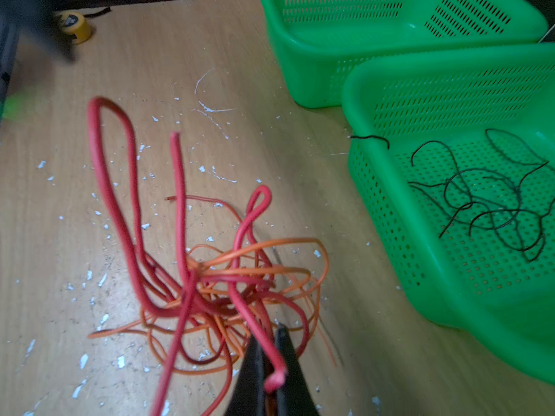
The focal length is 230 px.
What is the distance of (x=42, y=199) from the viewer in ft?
0.788

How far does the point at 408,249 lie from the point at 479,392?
0.126 metres

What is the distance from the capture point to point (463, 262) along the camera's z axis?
0.248 m

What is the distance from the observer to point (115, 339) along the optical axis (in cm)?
19.0

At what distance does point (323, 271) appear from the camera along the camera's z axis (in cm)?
23.2

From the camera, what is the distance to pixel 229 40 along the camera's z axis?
1.353 ft

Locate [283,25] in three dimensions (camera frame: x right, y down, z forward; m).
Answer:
(0.006, -0.192, 0.261)

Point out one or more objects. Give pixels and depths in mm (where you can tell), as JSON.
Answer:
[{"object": "bench", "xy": [53, 234], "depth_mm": 225}, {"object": "orange cable", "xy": [287, 241]}, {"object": "red cable", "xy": [180, 187]}, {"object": "black cable", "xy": [468, 205]}]

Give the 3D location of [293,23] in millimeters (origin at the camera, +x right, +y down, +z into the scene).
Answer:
(28, -319, 427)

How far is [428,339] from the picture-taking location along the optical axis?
0.215 meters

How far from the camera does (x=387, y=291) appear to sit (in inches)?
9.14

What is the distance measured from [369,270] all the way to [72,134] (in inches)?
15.14

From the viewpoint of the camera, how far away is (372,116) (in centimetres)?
27.7

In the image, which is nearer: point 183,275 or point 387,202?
point 183,275

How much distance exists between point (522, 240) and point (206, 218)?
345mm

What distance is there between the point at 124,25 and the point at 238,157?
359 millimetres

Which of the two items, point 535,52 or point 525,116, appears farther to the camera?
point 525,116

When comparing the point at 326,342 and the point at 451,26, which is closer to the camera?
the point at 326,342
